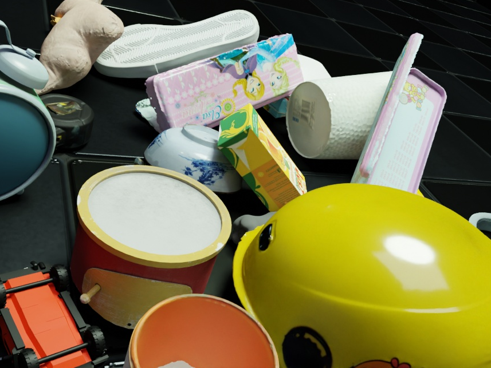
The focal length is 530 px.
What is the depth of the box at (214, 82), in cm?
70.6
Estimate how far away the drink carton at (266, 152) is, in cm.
57.4
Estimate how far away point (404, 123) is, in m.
0.62
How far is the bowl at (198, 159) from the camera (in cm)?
58.2
